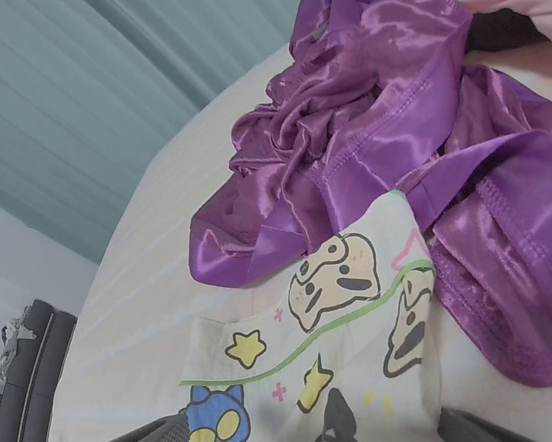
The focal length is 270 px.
(1) Could you estimate how far point <230, 187> is from the camera?
Solution: ~10.3 in
(2) the depth at point <66, 319>?
Solution: ~62.4 in
(3) Camera-to-point <117, 297> range?
Solution: ~15.0 in
(4) Point <480, 338> vs point <142, 120>, which is nearer the lens?
Solution: point <480, 338>
(5) Along the viewing direction, how far away is point <364, 86>?
Solution: ~5.9 in
(6) What is the true 3D distance from point <480, 338> to point <230, 187>?
Solution: ~9.2 in
